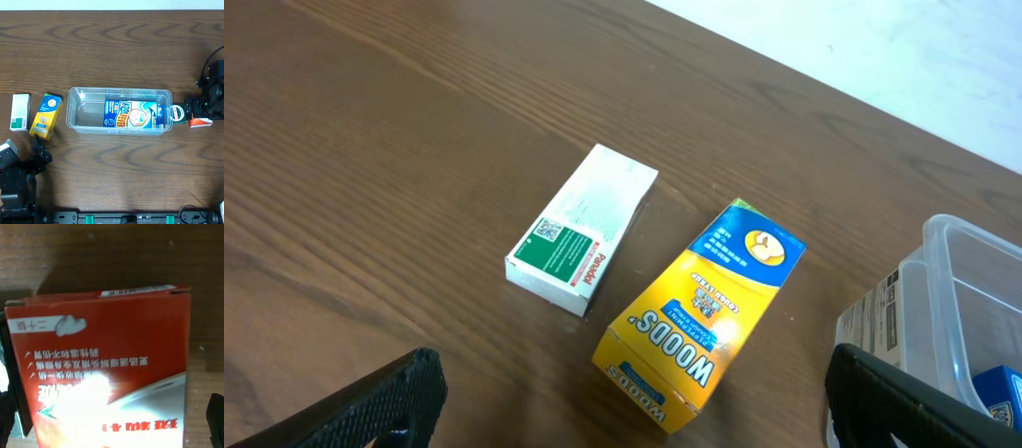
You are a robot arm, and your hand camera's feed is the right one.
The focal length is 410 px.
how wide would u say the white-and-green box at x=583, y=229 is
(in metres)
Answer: 0.051 m.
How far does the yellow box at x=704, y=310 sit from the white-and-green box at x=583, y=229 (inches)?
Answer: 3.4 in.
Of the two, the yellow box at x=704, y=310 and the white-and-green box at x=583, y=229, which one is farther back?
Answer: The white-and-green box.
